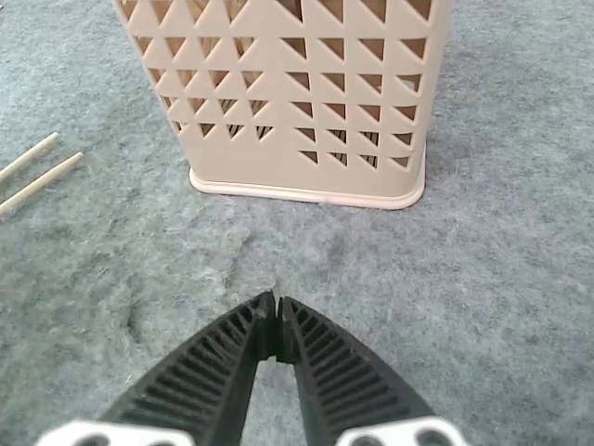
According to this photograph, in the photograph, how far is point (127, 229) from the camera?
9.54 inches

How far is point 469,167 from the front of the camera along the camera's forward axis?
9.72 inches

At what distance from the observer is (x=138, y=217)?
0.247m

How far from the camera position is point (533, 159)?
24.6 cm

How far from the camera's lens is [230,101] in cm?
20.1

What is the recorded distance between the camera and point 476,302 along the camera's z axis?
196mm

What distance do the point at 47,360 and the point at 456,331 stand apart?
0.190m

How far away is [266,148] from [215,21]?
6.7 centimetres

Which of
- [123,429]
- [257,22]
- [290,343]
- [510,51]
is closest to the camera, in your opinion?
[123,429]

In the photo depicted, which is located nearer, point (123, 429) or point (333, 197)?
point (123, 429)

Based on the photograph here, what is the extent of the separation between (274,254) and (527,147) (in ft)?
0.542

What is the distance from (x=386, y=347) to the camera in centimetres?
18.7

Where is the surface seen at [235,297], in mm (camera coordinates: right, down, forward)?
(-35, 37, 209)

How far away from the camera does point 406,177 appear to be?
21.8 cm

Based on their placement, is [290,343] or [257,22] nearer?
[290,343]

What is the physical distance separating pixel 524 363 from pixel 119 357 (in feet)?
0.591

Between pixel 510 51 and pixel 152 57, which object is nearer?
pixel 152 57

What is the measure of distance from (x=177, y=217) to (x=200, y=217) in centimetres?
1.3

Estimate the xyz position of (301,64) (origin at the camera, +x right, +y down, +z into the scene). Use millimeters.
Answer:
(-2, -67, 176)

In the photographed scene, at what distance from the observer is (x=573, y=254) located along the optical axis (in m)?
0.206

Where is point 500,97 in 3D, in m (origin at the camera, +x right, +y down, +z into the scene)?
(0.131, -0.085, 0.283)

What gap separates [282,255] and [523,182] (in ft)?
0.464

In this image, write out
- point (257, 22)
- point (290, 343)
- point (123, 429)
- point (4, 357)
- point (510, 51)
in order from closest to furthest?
point (123, 429)
point (290, 343)
point (257, 22)
point (4, 357)
point (510, 51)
